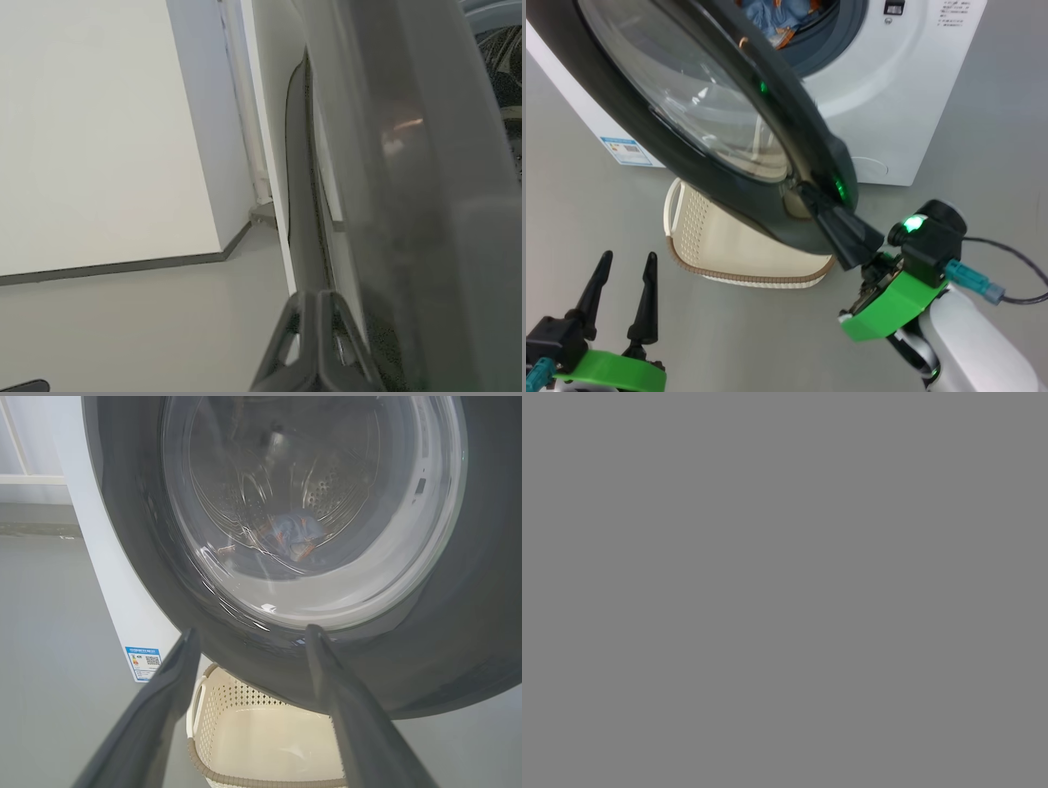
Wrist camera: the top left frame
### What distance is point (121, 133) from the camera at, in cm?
159

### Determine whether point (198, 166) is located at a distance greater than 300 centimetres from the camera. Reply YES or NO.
NO

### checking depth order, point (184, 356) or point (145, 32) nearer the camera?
point (184, 356)

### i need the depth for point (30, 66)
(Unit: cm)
158

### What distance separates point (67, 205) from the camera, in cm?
168

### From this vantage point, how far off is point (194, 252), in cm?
163

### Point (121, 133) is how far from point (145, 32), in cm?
33

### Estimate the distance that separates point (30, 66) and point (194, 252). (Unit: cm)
80

